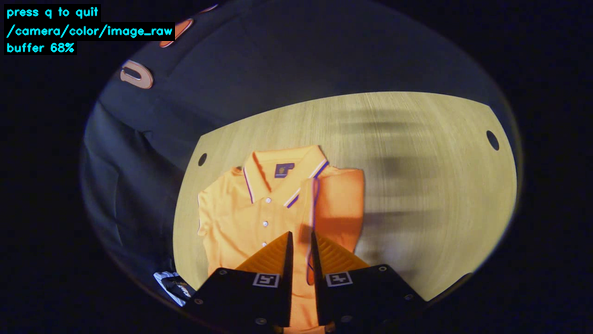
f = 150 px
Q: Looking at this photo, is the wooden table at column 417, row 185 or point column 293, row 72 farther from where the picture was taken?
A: Point column 293, row 72, by depth.
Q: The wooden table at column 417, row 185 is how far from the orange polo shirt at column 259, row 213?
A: Straight line: 0.255 meters.
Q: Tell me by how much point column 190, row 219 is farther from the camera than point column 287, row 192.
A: Point column 190, row 219 is farther by 0.106 meters.
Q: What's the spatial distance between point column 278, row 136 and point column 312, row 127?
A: About 0.078 meters.
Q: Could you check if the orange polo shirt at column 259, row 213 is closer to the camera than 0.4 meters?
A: Yes
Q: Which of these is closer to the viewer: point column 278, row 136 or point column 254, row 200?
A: It looks like point column 254, row 200 is nearer.
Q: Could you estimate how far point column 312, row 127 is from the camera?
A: Somewhere near 0.282 meters.
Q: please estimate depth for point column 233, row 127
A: Around 0.419 meters.
